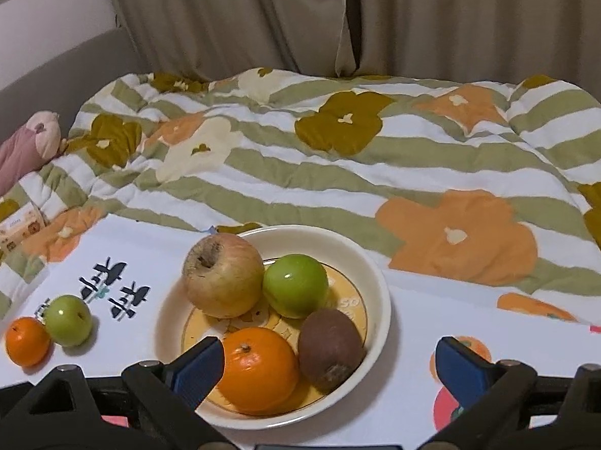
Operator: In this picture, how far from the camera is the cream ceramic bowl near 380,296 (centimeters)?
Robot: 29.2 cm
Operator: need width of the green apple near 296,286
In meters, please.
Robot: 0.053 m
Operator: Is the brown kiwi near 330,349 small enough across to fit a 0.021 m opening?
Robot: no
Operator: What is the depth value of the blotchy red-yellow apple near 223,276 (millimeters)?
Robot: 288 mm
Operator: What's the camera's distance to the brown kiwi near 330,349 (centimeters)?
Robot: 24.9 cm
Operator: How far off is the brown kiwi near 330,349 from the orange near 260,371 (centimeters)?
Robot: 4.9 cm
